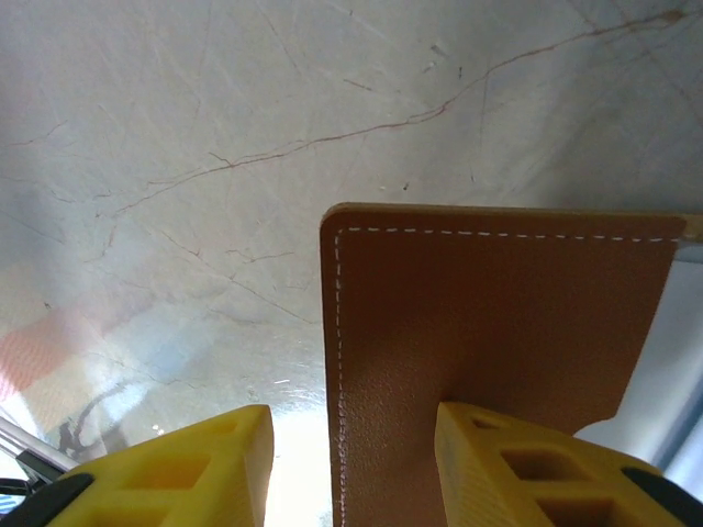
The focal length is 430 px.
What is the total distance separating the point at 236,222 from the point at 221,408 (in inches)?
3.90

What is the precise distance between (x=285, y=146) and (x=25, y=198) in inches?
5.64

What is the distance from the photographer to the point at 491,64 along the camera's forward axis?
2.98 inches

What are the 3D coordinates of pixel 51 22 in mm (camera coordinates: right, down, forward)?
(-85, -70, 124)

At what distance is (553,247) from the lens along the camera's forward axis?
0.237ft

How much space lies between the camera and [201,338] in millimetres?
167

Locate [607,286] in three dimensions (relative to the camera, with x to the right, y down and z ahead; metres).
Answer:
(0.045, 0.004, 0.075)

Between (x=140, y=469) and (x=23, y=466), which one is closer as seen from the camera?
(x=140, y=469)

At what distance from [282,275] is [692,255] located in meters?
0.095

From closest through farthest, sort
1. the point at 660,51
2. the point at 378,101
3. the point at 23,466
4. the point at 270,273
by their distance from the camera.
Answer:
the point at 660,51 < the point at 378,101 < the point at 270,273 < the point at 23,466

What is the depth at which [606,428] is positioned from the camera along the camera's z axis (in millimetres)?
99

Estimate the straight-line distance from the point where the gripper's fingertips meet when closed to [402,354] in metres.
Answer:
0.021

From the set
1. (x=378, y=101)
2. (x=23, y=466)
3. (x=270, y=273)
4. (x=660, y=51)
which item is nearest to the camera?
(x=660, y=51)

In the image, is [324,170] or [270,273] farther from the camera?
[270,273]

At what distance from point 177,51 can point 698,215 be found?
0.380 feet

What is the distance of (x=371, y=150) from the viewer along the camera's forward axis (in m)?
0.095

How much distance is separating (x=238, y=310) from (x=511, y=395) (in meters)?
0.092

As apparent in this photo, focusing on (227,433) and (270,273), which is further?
(270,273)

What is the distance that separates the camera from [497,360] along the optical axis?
84mm

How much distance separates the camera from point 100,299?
0.192 m

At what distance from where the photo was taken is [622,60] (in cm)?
6.7

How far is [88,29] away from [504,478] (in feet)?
0.476

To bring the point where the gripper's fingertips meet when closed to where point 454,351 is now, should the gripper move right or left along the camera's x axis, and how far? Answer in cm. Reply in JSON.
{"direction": "right", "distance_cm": 2.0}

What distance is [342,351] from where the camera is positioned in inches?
3.45

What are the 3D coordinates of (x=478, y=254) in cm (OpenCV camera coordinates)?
(2.3, -0.2, 7.4)

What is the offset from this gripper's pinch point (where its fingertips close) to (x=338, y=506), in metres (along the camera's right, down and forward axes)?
(-0.003, 0.028, 0.019)

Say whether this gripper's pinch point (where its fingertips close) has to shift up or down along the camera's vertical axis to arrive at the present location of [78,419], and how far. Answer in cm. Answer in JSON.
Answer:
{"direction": "down", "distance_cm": 7.3}
